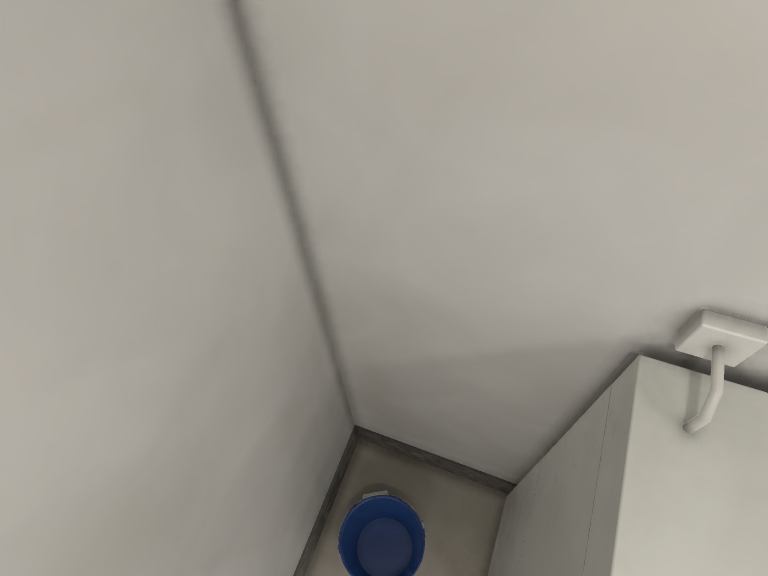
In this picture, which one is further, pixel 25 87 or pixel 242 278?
pixel 242 278

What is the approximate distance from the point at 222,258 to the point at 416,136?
319mm

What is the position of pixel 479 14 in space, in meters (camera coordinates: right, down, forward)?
(0.093, -0.267, 0.498)

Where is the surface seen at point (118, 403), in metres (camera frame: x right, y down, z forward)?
(-0.312, 0.136, 0.599)

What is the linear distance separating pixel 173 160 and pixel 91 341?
0.21 meters

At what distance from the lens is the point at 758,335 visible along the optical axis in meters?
0.70

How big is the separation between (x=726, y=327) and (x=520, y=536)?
36.30 inches

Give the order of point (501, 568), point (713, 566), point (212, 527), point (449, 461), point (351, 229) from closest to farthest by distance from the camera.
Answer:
point (713, 566) < point (351, 229) < point (212, 527) < point (501, 568) < point (449, 461)

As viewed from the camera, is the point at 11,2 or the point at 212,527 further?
the point at 212,527

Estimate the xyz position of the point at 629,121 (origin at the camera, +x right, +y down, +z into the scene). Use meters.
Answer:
(0.257, -0.174, 0.533)

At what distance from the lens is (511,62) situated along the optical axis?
52.7 centimetres

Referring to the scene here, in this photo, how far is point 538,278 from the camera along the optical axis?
807 mm

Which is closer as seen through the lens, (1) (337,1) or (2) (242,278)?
(1) (337,1)

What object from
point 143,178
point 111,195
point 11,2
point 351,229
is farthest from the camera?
point 351,229

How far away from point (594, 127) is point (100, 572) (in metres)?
0.81

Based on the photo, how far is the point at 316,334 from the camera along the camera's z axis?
3.998ft

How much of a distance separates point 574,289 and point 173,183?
23.29 inches

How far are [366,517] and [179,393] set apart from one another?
52.85 inches

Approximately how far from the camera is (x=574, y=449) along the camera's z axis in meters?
1.07

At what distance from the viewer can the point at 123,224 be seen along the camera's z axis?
1.723 feet

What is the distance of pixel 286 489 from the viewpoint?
4.432 ft

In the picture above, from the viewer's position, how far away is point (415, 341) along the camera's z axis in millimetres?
1161

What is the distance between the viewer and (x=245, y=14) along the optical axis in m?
0.60
